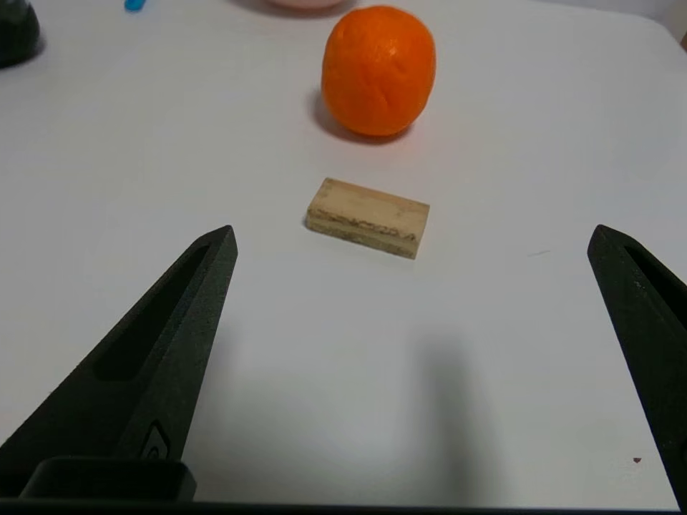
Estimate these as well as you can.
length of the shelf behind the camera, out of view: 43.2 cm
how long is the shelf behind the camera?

the shelf behind the camera is 43.2 cm long.

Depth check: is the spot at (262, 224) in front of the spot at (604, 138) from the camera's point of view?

Yes.

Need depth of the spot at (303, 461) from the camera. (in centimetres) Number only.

17.8

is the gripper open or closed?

it's open, with its two fingers spread wide apart.

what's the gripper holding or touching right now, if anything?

nothing at all

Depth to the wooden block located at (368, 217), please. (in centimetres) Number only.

24.9

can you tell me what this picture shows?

a view from a gripper with two black fingers over a white surface, with a small wooden block in the middle, an orange fruit behind it, and a few other objects partly visible along the top edge.

